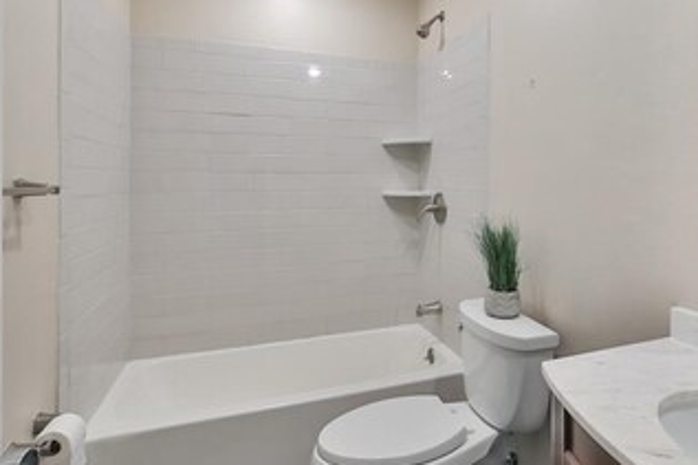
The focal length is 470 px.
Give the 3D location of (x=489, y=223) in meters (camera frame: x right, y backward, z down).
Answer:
(0.66, -2.05, -0.06)

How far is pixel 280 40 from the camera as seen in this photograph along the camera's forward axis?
267 centimetres

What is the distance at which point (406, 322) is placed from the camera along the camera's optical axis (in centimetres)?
300

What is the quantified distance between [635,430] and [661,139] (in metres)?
0.78

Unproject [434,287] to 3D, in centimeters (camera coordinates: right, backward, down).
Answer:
(54, -272, 29)

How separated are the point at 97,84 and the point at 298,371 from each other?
5.68 ft

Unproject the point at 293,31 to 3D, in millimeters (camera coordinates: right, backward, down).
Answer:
(-275, -2677, -1174)

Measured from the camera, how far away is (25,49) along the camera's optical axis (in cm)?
146

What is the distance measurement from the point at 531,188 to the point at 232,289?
176 cm

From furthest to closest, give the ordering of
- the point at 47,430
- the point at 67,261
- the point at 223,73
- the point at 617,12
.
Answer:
the point at 223,73
the point at 67,261
the point at 47,430
the point at 617,12

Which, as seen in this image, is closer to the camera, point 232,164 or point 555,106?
point 555,106

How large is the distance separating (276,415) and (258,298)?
848 millimetres

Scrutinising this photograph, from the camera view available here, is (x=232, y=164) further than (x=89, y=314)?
Yes

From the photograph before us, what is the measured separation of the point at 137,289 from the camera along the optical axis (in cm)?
272

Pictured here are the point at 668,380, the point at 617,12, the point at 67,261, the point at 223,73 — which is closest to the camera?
the point at 668,380

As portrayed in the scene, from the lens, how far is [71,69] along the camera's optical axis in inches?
71.5

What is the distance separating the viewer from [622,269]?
131 centimetres

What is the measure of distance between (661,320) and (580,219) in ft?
1.35

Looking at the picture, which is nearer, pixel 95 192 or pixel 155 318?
pixel 95 192

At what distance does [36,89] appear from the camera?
156 cm

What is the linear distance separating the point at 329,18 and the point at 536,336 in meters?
2.12

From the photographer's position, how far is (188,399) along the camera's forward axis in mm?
2692

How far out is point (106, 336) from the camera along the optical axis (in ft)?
7.65
